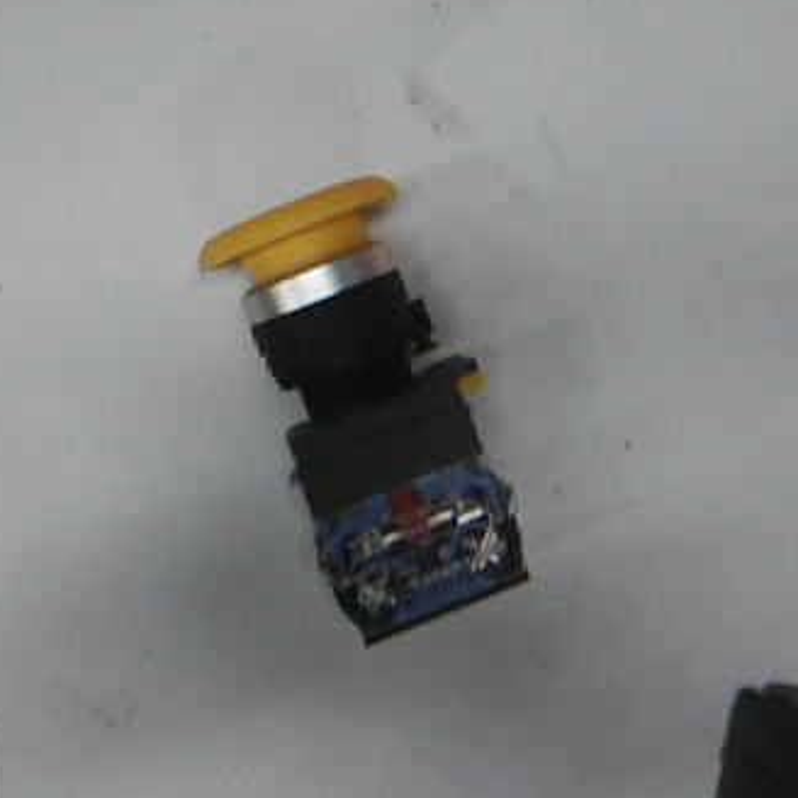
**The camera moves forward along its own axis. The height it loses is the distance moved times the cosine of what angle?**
4°

